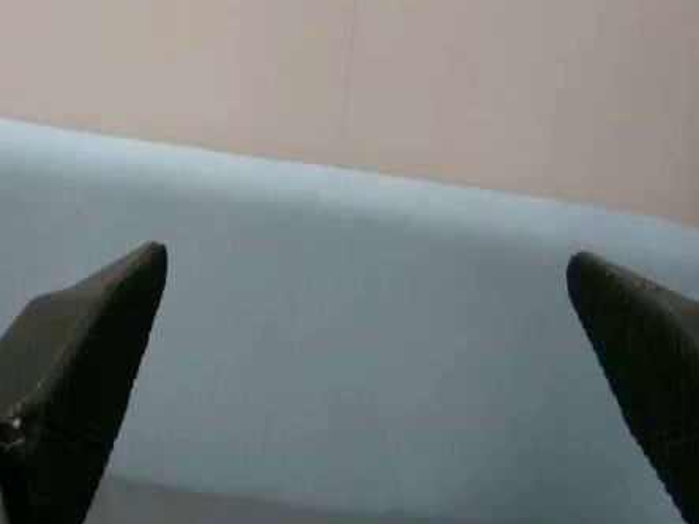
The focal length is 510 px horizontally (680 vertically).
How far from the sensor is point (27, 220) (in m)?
0.746

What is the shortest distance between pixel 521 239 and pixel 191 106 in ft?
1.798

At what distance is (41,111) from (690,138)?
1.088 meters

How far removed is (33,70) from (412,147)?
2.041 ft

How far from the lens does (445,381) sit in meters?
0.831

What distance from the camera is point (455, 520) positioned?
2.901 ft

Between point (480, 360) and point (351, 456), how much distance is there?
243 millimetres

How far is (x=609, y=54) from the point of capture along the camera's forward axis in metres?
0.851

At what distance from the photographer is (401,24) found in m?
0.818

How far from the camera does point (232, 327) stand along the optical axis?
793 mm

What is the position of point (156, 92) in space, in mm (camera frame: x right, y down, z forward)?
(-313, -206, 815)

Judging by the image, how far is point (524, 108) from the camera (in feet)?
2.827

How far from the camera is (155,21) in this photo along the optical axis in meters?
0.788

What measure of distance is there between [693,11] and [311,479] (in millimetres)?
846

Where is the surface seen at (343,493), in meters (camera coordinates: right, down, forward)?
(-0.011, 0.295, 0.864)

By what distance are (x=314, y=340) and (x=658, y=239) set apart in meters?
0.567

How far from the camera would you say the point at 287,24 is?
80.5cm

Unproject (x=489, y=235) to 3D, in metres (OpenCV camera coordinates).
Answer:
(0.214, -0.029, 0.790)
